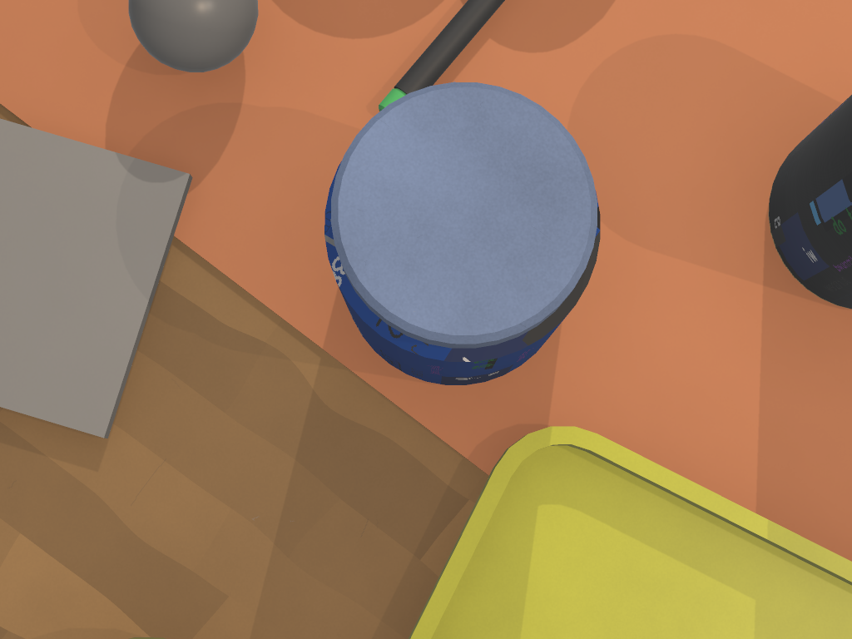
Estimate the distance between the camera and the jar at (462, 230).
350 mm
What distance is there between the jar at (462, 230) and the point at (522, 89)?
133 mm
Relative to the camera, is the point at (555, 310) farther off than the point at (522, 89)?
no
